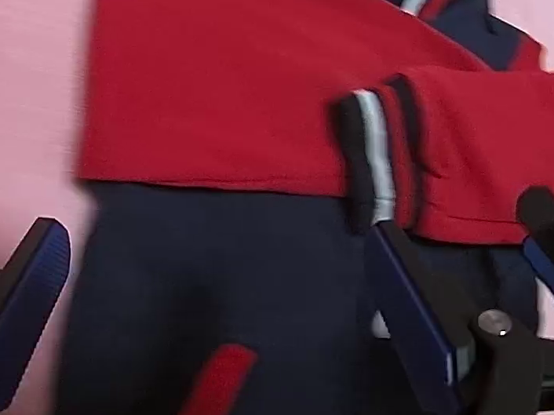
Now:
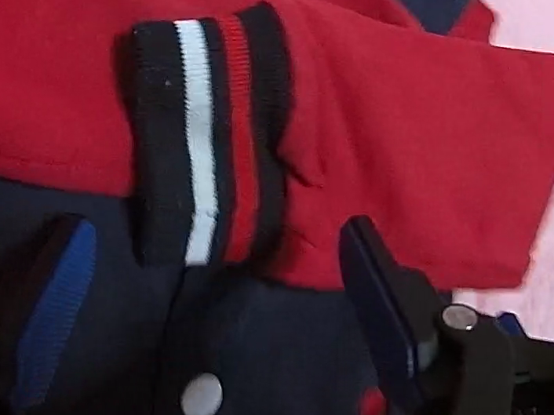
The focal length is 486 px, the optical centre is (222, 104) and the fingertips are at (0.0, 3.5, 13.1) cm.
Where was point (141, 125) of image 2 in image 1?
[350, 153]
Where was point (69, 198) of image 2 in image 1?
[311, 200]
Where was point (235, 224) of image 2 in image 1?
[400, 204]
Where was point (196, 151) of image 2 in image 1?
[378, 163]
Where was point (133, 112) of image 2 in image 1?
[344, 146]
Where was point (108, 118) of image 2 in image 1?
[329, 150]
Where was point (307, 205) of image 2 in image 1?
[439, 189]
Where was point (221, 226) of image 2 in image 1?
[396, 205]
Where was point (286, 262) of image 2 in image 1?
[430, 226]
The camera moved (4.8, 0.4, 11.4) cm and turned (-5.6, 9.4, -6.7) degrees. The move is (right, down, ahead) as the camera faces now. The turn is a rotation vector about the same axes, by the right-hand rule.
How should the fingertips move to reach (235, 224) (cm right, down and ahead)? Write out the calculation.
In image 1: (400, 204)
Lens distortion: too large to triangulate
Depth by eye ≈ 14.6 cm
Right of the camera = (x − centre x) × depth ÷ focal length = (235 − 222) × 14.6 ÷ 486 = 0.4 cm
Down from the camera = (y − centre y) × depth ÷ focal length = (224 − 104) × 14.6 ÷ 486 = 3.6 cm
Offset = (right, down, depth) − fingertips = (0.4, 3.6, 14.6) − (0.0, 3.5, 13.1) = (0.4, 0.1, 1.5) cm
Between the fingers? maybe
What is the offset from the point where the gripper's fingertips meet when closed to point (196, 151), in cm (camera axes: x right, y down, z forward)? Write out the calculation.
In image 1: (378, 163)
Lens distortion: too large to triangulate
Depth by eye ≈ 14.1 cm
Right of the camera = (x − centre x) × depth ÷ focal length = (196 − 222) × 14.1 ÷ 486 = -0.8 cm
Down from the camera = (y − centre y) × depth ÷ focal length = (151 − 104) × 14.1 ÷ 486 = 1.4 cm
Offset = (right, down, depth) − fingertips = (-0.8, 1.4, 14.1) − (0.0, 3.5, 13.1) = (-0.8, -2.1, 1.0) cm
Between the fingers? no
